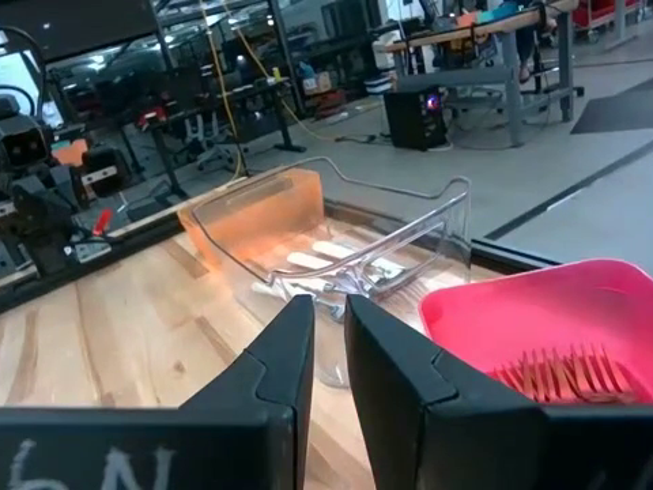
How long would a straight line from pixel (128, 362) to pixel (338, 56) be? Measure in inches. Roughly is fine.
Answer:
217 inches
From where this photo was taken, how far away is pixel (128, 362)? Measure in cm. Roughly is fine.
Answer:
42 centimetres
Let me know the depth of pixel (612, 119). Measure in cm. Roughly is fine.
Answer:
321 centimetres
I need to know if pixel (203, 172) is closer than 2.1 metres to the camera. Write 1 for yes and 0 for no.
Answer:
0
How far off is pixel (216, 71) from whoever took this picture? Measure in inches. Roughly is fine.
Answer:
159 inches
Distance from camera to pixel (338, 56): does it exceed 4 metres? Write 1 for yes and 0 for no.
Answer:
1
